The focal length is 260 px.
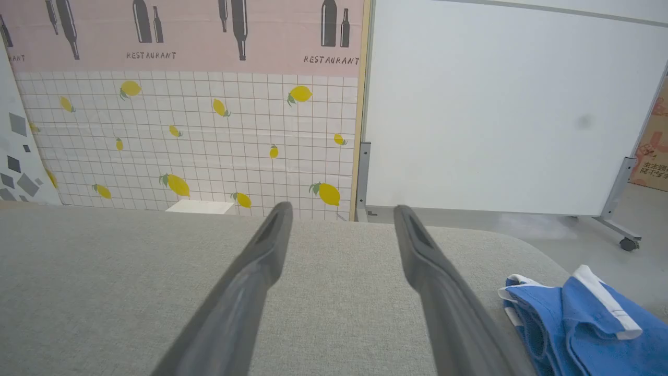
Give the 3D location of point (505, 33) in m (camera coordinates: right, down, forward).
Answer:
(0.604, -0.541, 0.886)

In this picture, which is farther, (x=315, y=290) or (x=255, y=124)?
(x=255, y=124)

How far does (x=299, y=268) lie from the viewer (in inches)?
13.07

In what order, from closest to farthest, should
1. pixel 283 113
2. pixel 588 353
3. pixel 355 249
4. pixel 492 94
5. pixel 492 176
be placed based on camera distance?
pixel 588 353 → pixel 355 249 → pixel 283 113 → pixel 492 94 → pixel 492 176

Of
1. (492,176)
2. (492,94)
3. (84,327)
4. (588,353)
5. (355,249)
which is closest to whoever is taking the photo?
(588,353)

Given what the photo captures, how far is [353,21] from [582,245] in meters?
1.232

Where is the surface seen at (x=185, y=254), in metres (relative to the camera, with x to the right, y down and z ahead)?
(-0.204, 0.093, 0.351)

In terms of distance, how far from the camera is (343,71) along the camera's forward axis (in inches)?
31.94

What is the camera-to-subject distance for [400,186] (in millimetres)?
1114

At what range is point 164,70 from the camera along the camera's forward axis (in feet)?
2.728

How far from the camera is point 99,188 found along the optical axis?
1.021m

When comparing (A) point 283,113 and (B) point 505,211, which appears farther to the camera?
(B) point 505,211

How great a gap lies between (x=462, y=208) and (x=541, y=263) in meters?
0.787

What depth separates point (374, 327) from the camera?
0.254m

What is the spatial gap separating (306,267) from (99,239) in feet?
1.048

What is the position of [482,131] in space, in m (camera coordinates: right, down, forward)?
(0.584, -0.219, 1.007)

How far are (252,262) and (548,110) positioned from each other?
1.267 m

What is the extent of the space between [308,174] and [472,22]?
2.575ft

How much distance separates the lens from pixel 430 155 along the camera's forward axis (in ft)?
3.464

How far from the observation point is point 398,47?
36.22 inches

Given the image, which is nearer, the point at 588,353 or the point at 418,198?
the point at 588,353

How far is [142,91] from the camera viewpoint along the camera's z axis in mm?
859

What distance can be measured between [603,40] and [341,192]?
109.0 centimetres
